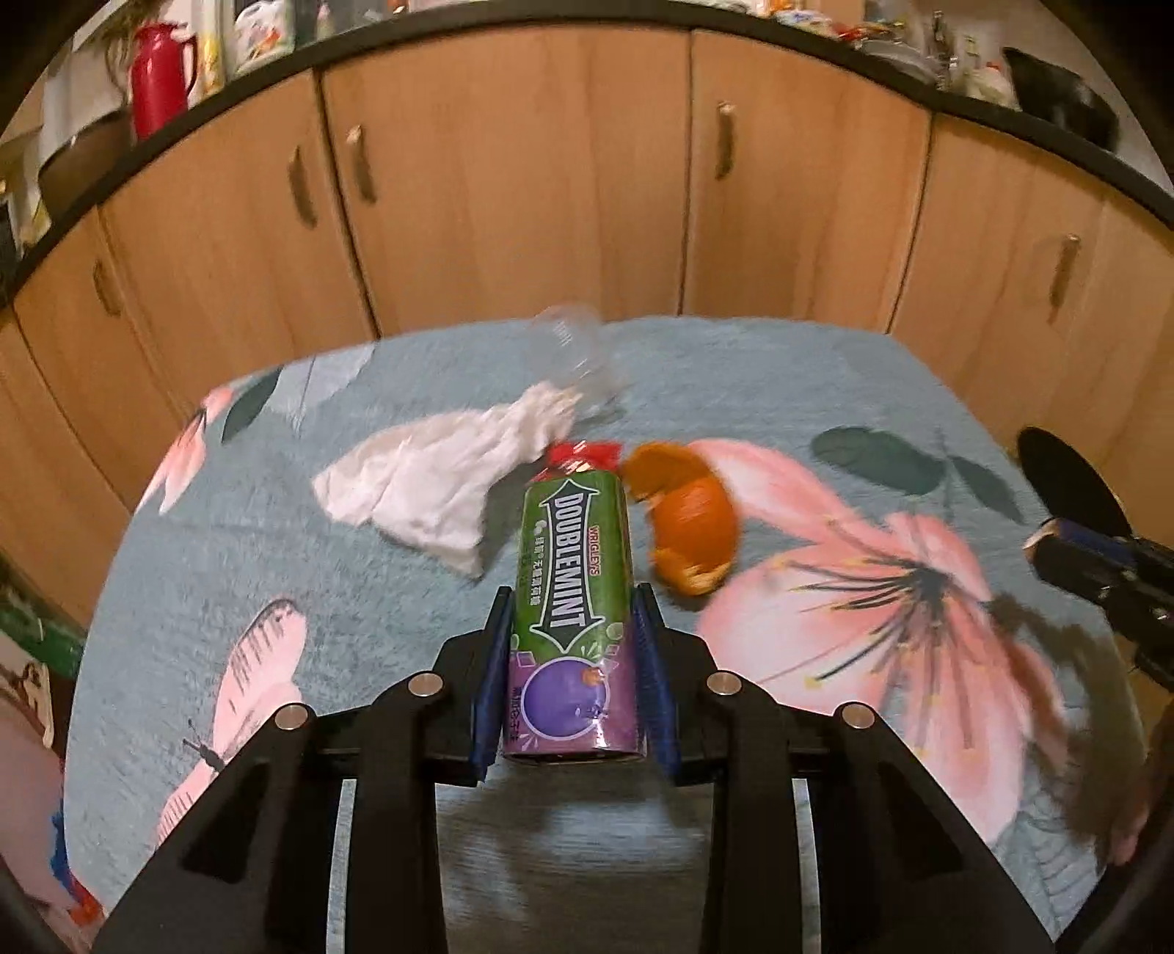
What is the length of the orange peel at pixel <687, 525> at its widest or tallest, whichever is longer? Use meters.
About 0.063 meters
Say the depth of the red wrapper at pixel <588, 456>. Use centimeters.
About 20.0 centimeters
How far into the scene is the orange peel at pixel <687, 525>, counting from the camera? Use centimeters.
About 16.6 centimeters
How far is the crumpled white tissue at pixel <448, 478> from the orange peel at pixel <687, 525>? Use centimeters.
About 9.8 centimeters
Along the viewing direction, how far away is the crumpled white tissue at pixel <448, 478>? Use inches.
About 7.2 inches
